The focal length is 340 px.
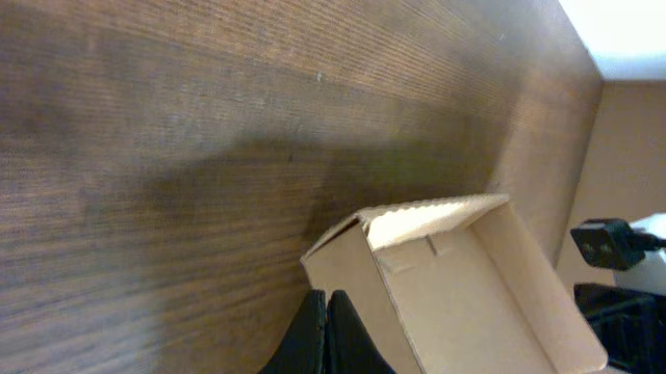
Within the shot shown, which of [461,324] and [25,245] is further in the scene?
[461,324]

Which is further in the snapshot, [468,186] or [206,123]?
[468,186]

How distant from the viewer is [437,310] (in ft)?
0.640

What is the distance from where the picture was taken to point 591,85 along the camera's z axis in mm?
623

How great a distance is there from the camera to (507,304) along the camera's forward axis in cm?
24.5

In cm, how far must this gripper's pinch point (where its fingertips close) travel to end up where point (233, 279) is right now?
5.8

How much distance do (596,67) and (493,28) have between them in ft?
1.707

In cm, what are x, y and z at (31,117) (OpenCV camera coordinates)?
(-7.5, -1.7, 8.3)

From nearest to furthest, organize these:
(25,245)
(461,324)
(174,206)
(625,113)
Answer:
(25,245) → (174,206) → (461,324) → (625,113)

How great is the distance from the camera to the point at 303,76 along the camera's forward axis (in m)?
0.140

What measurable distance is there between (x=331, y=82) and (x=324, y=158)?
35 mm

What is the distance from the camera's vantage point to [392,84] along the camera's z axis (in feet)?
0.605

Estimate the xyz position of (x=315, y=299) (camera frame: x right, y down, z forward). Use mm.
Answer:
(-5, 28, 85)

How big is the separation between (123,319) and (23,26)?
0.087 metres

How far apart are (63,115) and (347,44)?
0.111 meters

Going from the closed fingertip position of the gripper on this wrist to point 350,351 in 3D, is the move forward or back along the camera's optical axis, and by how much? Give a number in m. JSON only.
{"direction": "back", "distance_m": 0.035}

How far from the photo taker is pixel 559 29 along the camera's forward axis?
1.276 ft

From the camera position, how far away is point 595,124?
0.800m

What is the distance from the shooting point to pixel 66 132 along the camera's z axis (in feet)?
0.290

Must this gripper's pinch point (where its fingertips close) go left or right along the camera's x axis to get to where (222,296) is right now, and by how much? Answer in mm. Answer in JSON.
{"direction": "left", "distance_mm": 44}

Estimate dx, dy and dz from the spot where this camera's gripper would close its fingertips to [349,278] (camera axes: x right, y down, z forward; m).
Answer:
(0.007, 0.003, 0.040)

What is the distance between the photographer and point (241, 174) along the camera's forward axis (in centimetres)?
13.0

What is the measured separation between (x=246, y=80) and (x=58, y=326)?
0.096 meters

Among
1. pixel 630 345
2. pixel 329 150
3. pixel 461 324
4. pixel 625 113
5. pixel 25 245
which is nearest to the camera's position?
pixel 25 245

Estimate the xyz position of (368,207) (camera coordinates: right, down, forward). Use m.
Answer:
(0.019, 0.011, 0.195)

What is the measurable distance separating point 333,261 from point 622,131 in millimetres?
925
